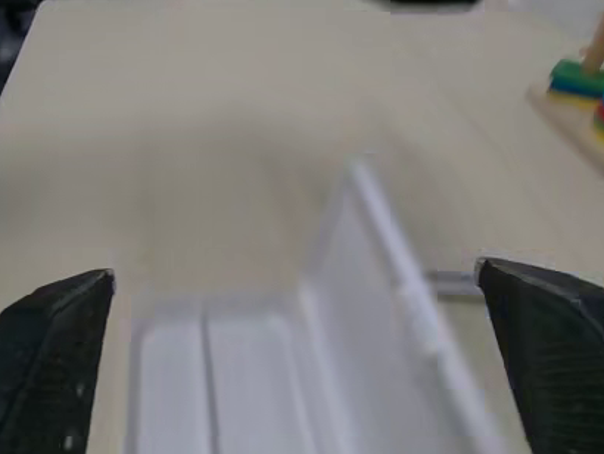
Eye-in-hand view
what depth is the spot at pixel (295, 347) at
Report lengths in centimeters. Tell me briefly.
The spot at pixel (295, 347) sits 32.3 centimeters from the camera.

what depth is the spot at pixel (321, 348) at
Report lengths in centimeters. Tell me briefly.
The spot at pixel (321, 348) sits 32.4 centimeters from the camera.

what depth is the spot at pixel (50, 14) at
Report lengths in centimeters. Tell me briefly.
The spot at pixel (50, 14) sits 65.3 centimeters from the camera.

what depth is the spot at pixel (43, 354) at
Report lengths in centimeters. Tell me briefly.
The spot at pixel (43, 354) sits 6.6 centimeters from the camera.

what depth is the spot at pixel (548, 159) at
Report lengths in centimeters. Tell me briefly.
The spot at pixel (548, 159) sits 48.6 centimeters from the camera.

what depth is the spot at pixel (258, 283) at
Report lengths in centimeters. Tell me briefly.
The spot at pixel (258, 283) sits 35.4 centimeters from the camera.

